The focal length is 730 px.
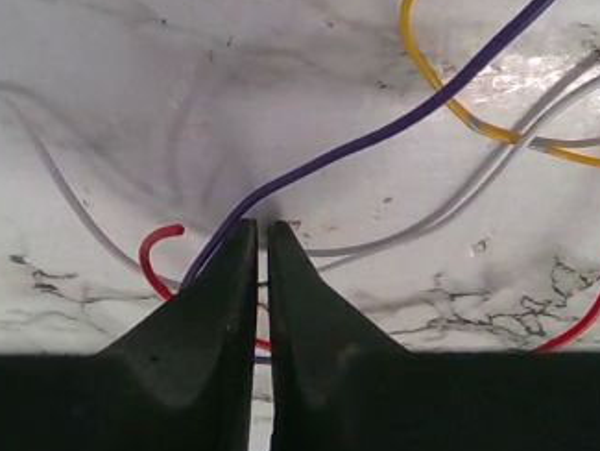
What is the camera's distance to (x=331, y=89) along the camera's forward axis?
0.127m

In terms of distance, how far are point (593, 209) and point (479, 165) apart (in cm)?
2.6

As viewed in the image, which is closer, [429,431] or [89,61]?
[429,431]

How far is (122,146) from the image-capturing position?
138 millimetres

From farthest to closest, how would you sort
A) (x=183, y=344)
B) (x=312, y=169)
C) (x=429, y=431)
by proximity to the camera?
(x=312, y=169) → (x=183, y=344) → (x=429, y=431)

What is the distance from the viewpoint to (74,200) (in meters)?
0.148

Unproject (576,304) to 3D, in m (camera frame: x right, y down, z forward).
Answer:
(0.060, 0.017, 0.163)

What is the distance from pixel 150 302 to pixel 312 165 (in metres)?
0.056

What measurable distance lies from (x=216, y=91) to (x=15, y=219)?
0.187ft

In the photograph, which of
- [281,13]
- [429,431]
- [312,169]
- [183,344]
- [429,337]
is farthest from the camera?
[429,337]

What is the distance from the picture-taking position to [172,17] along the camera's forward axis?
0.118 meters

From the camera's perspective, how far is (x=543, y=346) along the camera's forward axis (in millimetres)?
172

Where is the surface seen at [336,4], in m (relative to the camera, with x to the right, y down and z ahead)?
(0.006, -0.036, 0.116)

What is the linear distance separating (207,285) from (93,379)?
0.241 feet

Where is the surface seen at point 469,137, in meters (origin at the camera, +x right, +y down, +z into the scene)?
(0.031, -0.016, 0.133)

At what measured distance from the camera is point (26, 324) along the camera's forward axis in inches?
7.01

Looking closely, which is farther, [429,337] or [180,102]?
[429,337]

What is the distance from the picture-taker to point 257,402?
0.109 meters

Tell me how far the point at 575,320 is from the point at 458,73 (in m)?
0.072

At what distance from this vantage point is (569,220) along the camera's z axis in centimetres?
14.6

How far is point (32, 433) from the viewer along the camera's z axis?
1.28 inches

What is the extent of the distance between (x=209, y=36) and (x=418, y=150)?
0.044 meters

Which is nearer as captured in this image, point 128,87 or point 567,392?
point 567,392
